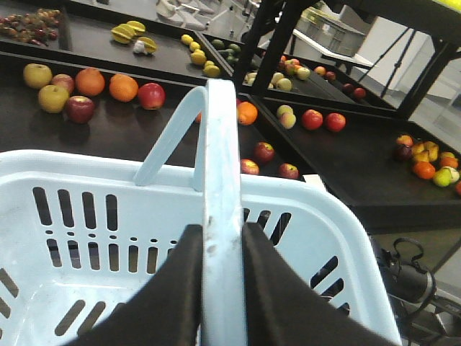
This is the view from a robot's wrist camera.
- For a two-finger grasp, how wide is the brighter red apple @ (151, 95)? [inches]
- 3.7 in
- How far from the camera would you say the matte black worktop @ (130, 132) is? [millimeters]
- 1096 mm
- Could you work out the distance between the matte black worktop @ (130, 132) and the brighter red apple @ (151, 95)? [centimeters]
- 19.1 cm
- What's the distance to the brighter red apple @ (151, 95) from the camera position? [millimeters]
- 1221 mm
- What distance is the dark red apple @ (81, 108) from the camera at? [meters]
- 1.015 m
